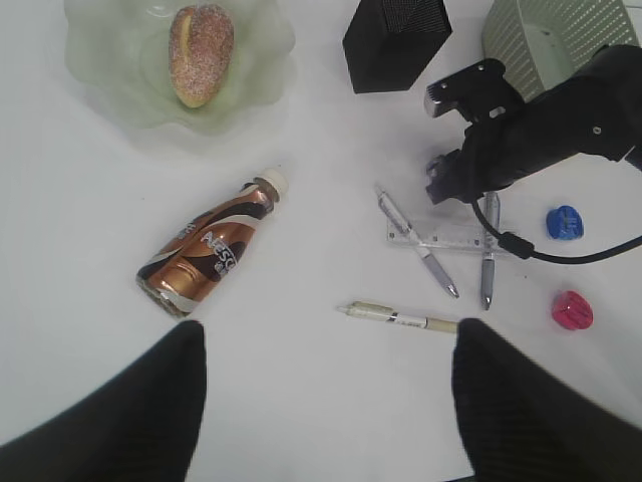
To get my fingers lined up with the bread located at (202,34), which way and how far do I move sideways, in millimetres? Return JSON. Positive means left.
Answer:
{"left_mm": 120}
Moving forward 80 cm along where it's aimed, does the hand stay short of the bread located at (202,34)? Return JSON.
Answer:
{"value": false}
